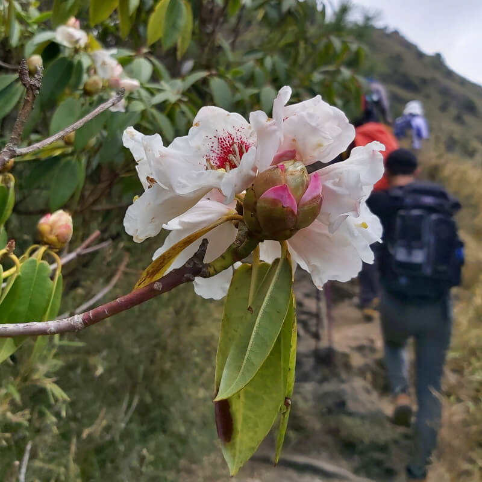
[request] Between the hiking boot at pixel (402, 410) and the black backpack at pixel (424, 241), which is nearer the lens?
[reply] The black backpack, I think.
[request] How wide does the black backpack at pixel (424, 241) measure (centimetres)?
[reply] Around 36.9 cm, I'd say.
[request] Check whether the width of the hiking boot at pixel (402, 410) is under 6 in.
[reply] Yes
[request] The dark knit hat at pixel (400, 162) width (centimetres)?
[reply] Just about 16.3 cm.
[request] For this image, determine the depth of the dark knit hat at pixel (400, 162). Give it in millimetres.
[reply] Approximately 3567 mm.
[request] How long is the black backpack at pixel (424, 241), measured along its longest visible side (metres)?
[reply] Looks like 0.562 m.
